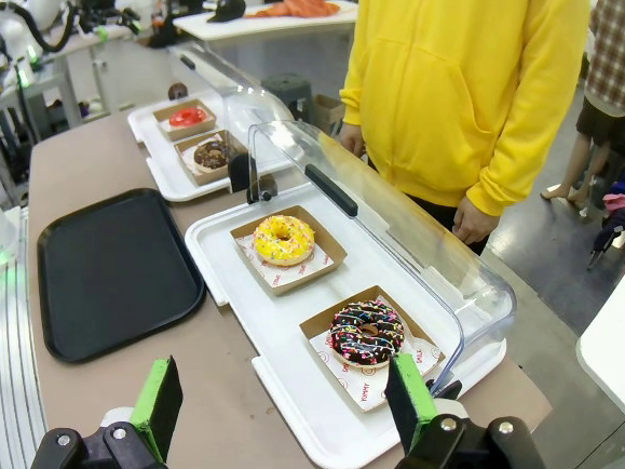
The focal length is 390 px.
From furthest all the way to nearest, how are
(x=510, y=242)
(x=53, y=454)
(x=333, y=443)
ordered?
(x=510, y=242) → (x=333, y=443) → (x=53, y=454)

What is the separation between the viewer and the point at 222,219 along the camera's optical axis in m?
0.644

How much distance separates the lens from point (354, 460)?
1.193ft

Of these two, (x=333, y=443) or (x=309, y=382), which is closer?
(x=333, y=443)

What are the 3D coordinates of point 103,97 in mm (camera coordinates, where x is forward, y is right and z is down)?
(2150, -1337, -881)

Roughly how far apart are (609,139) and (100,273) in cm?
244.6

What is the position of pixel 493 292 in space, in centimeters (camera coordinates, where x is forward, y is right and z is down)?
(35.1, 17.7, 5.6)

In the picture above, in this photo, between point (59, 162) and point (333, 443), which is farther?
point (59, 162)

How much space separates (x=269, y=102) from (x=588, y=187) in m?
2.325

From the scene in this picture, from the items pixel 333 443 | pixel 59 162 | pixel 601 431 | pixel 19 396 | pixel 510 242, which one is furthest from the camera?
pixel 510 242

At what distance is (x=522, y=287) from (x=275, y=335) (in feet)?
5.185

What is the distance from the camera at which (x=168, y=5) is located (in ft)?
10.393

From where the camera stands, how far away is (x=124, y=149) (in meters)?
0.865

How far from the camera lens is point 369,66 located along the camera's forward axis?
0.710m

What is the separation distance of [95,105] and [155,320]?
2.800m

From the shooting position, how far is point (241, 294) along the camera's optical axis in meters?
0.548

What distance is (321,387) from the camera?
44.4cm

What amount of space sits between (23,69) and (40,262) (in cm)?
185.0

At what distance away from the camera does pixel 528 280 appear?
67.06 inches

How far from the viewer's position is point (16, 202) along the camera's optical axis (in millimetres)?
1799

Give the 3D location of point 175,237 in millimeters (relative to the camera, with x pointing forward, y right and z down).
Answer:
(638, -233, 4)

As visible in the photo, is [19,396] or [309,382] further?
[19,396]

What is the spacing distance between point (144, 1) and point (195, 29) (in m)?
1.897
